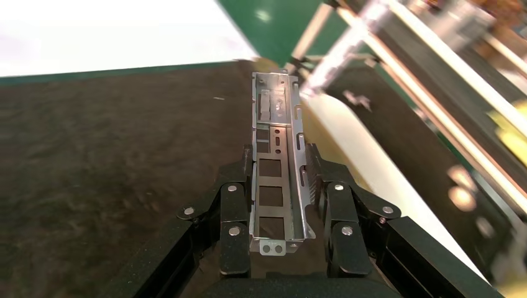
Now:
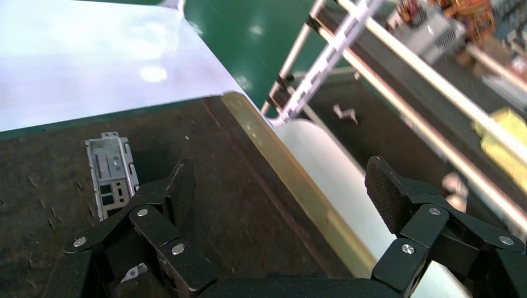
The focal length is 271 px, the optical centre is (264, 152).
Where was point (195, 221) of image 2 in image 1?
hidden
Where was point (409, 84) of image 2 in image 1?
[430, 70]
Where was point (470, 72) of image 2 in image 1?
[488, 63]
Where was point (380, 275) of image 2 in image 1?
on the gripper
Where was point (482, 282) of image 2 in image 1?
on the gripper
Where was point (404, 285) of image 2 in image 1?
on the gripper
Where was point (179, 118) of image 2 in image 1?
[211, 78]
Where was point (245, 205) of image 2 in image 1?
hidden
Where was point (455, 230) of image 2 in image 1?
on the gripper
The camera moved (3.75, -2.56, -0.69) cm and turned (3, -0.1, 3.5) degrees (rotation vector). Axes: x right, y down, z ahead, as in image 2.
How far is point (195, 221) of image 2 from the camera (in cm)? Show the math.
Match in image 1: hidden, so can't triangulate
Depth: about 27.1 cm
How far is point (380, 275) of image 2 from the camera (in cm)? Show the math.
Match in image 1: it moves with the camera, so can't triangulate
Depth: about 7.3 cm
